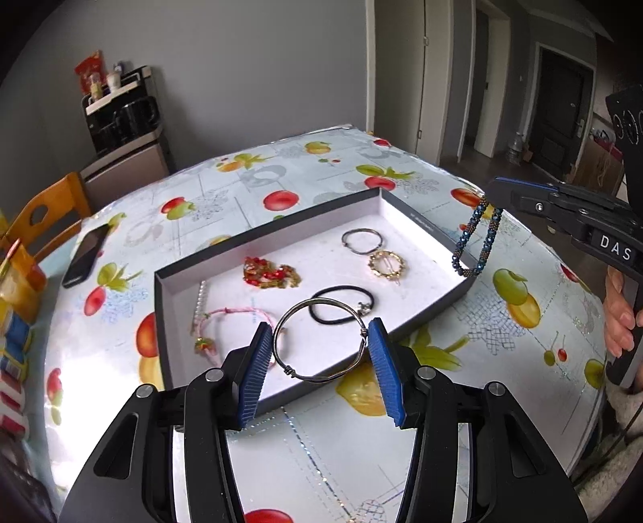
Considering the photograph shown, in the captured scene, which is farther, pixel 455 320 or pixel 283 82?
pixel 283 82

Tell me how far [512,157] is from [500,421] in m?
3.756

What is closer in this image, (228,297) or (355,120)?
(228,297)

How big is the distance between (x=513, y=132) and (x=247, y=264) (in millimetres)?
3952

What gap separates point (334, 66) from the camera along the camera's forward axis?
1.139 meters

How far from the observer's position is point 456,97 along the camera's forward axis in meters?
1.626

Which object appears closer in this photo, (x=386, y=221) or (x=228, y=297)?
(x=228, y=297)

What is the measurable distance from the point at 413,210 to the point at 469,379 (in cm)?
19.0

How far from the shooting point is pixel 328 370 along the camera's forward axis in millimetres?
153

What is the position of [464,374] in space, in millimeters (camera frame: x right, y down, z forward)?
(124, 94, 175)

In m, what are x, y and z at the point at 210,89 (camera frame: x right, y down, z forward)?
(-0.578, -0.917, 0.945)

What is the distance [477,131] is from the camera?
2.372 meters

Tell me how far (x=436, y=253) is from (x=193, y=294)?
27.6 centimetres

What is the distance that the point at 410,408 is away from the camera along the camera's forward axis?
65 millimetres

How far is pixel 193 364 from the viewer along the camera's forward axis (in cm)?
19.1

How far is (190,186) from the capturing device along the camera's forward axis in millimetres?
433

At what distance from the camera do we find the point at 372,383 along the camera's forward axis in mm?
181

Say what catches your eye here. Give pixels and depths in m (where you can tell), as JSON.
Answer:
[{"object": "dark tray", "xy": [426, 318]}, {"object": "blue beaded bracelet", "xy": [474, 241]}, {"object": "black phone", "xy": [86, 255]}, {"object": "worktop", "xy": [321, 450], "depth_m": 0.145}, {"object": "silver bangle", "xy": [321, 342]}]
